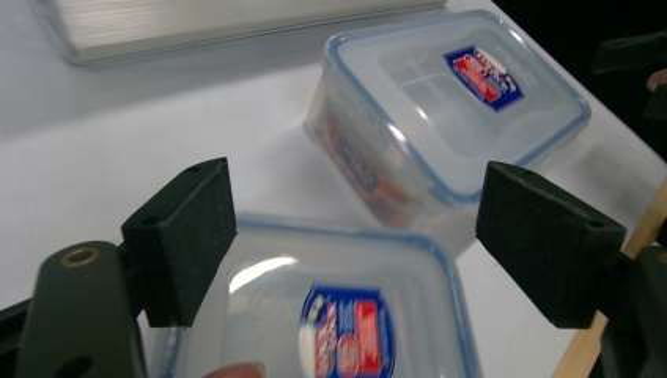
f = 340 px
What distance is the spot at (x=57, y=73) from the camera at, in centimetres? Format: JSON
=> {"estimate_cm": 19.8}
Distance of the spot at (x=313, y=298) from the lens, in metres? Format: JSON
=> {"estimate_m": 0.131}
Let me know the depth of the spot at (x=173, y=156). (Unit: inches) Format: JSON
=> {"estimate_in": 7.8}
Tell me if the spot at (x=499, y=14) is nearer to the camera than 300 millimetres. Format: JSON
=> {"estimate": false}
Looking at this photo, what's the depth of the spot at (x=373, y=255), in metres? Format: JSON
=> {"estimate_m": 0.150}
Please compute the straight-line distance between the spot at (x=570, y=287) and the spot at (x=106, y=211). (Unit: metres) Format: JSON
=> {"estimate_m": 0.191}
